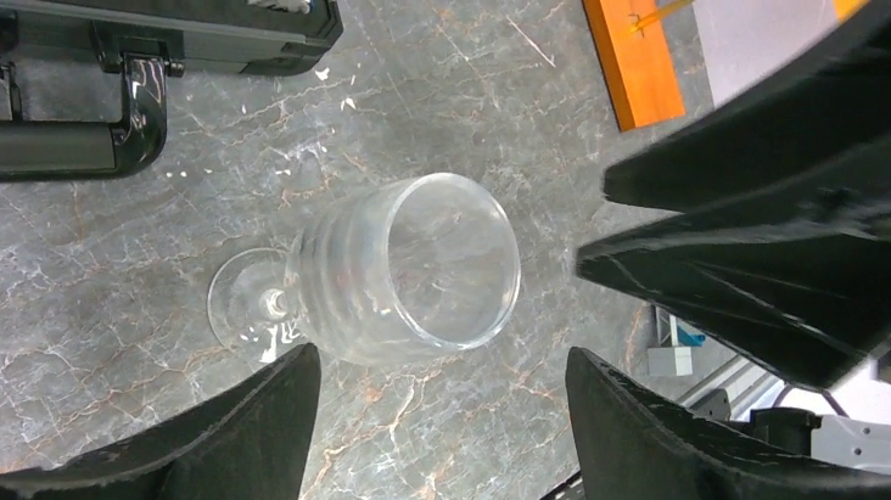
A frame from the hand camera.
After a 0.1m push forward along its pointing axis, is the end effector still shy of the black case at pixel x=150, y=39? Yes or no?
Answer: Yes.
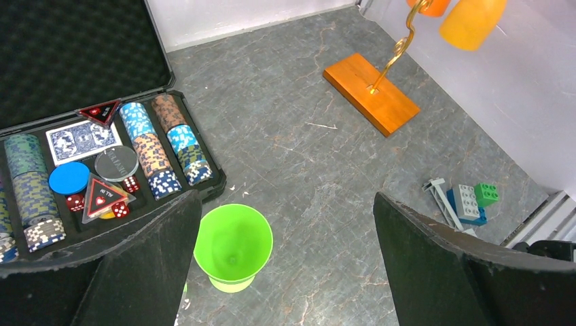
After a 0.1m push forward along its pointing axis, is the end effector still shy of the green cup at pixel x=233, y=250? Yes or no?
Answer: No.
